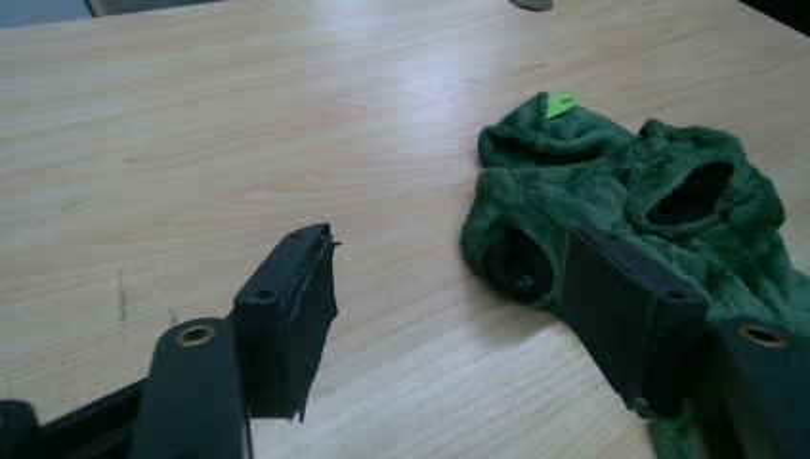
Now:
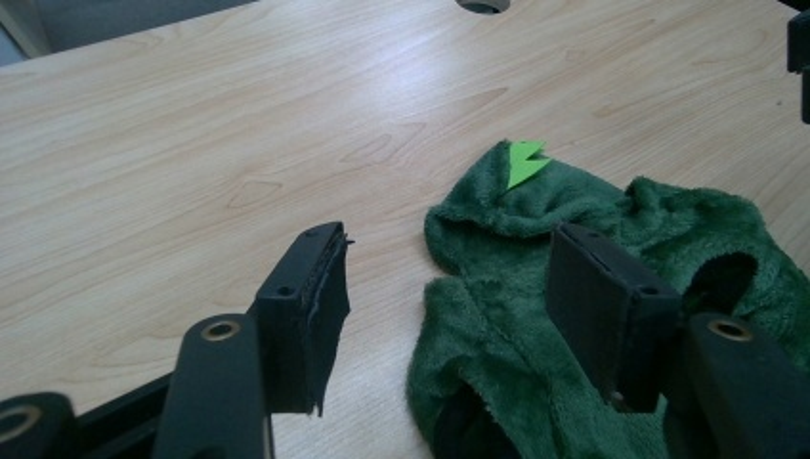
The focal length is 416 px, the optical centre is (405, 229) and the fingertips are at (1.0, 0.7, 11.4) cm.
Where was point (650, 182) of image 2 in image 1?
[658, 123]
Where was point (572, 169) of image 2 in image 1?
[596, 114]
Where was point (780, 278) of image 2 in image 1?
[750, 180]
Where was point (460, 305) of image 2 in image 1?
[505, 185]
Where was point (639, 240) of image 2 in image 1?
[645, 157]
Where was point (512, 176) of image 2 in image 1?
[549, 112]
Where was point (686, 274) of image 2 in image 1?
[680, 175]
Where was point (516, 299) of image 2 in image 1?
[548, 186]
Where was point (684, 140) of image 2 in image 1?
[692, 114]
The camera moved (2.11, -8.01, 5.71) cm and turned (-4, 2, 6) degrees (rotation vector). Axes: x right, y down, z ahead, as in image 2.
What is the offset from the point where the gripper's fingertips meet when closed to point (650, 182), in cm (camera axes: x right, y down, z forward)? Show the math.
Match in image 1: (658, 123)
Lens distortion: small
Without the rotation = (658, 123) rotated by (4, -2, -6) degrees = (630, 69)
Parallax in y = 69 − 182 = -113 px
Pixels from centre = 69 − 229 = -160 px
Depth = (focal length × move down − pixels from centre × move ahead) ÷ parallax = (416 × (-8.01) − (-160) × 5.71) ÷ (-113) = (-3332.16 − (-913.6)) ÷ (-113) = -2418.56 ÷ (-113) = 21.4 cm
Right of the camera = (x − centre x) × depth ÷ focal length = (650 − 405) × 21.4 ÷ 416 = 12.6 cm
Down from the camera = (y − centre y) × depth ÷ focal length = (182 − 229) × 21.4 ÷ 416 = -2.4 cm
Offset = (right, down, depth) − fingertips = (12.6, -2.4, 21.4) − (1.0, 0.7, 11.4) = (11.6, -3.1, 10.0) cm
Would closing now pinch that exact spot? no
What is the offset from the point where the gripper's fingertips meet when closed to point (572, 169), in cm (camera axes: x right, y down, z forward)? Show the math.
Match in image 1: (596, 114)
Lens distortion: small
Without the rotation = (596, 114) rotated by (4, -2, -6) degrees = (568, 65)
Parallax in y = 65 − 169 = -104 px
Pixels from centre = 65 − 229 = -164 px
Depth = (focal length × move down − pixels from centre × move ahead) ÷ parallax = (416 × (-8.01) − (-164) × 5.71) ÷ (-104) = (-3332.16 − (-936.44)) ÷ (-104) = -2395.72 ÷ (-104) = 23.0 cm
Right of the camera = (x − centre x) × depth ÷ focal length = (572 − 405) × 23.0 ÷ 416 = 9.2 cm
Down from the camera = (y − centre y) × depth ÷ focal length = (169 − 229) × 23.0 ÷ 416 = -3.3 cm
Offset = (right, down, depth) − fingertips = (9.2, -3.3, 23.0) − (1.0, 0.7, 11.4) = (8.2, -4.0, 11.6) cm
Would closing now pinch that exact spot? no
